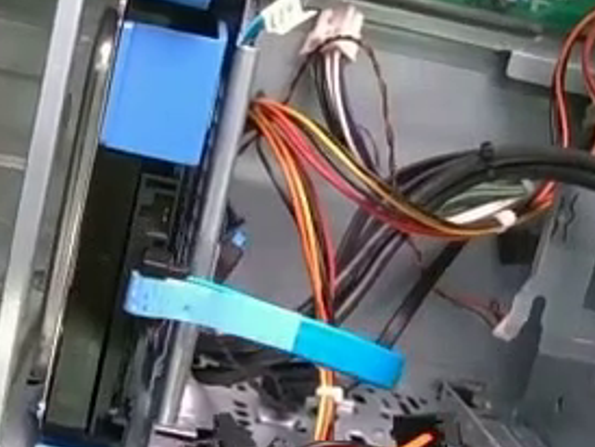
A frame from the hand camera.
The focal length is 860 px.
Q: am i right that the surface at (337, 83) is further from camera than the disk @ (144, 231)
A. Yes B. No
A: A
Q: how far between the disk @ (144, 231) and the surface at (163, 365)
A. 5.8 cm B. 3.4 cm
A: B
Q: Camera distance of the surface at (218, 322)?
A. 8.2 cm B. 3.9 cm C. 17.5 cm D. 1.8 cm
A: C
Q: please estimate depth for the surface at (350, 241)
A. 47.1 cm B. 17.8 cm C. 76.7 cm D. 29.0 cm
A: D
